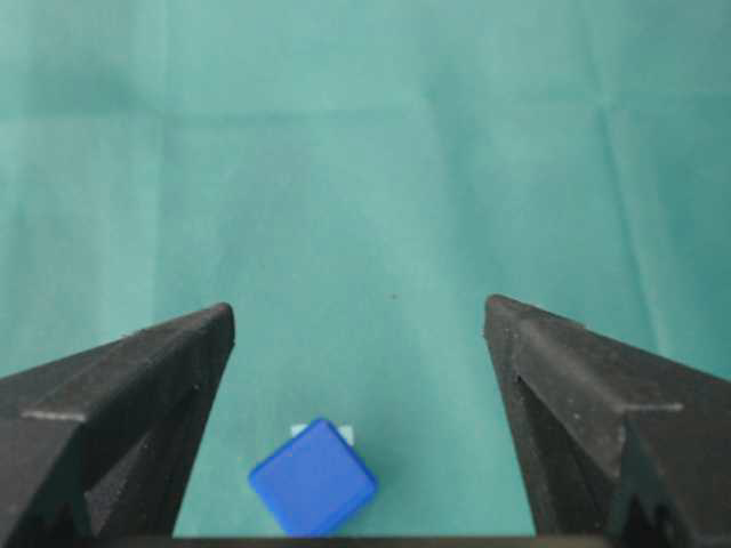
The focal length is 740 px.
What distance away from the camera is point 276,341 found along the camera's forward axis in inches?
13.66

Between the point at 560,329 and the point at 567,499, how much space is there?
2.7 centimetres

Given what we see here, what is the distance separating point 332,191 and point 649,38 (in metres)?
0.192

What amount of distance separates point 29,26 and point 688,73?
349mm

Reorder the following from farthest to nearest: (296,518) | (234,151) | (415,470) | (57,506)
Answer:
1. (234,151)
2. (415,470)
3. (296,518)
4. (57,506)

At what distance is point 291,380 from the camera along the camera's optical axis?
34.2cm

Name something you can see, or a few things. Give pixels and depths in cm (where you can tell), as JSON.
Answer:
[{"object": "designated position", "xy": [346, 433]}, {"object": "blue block", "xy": [314, 477], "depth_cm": 27.6}]

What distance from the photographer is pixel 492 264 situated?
1.187 ft

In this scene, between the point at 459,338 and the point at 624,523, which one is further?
the point at 459,338

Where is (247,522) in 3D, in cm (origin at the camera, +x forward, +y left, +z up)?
(32.3, 4.9, -10.3)

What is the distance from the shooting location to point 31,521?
0.075 m

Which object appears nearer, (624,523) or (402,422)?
(624,523)

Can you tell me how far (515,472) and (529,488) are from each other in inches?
8.45

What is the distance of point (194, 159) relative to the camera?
1.221 feet

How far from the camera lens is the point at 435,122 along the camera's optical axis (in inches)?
15.06

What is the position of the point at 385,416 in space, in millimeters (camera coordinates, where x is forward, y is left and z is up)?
(339, -12, -59)

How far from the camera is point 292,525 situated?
27.2 cm

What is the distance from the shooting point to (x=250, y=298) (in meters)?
0.353
